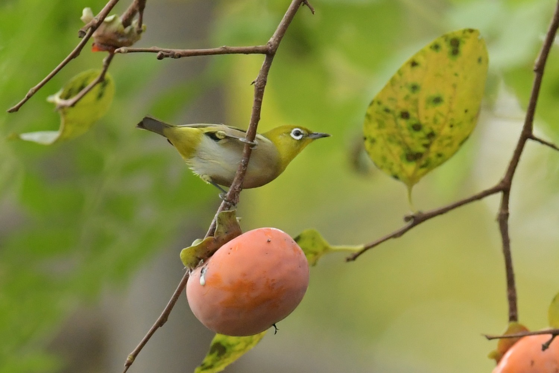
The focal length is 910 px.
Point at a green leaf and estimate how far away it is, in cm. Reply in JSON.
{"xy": [428, 107], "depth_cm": 51.8}
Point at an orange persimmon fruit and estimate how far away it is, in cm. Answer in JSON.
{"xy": [249, 283], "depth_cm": 44.2}
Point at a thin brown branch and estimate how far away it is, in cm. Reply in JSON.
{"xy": [426, 217], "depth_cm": 51.4}
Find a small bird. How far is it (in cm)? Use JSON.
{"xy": [229, 146], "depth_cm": 51.6}
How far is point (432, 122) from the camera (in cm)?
52.6
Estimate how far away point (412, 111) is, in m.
0.520
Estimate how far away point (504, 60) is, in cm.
68.9
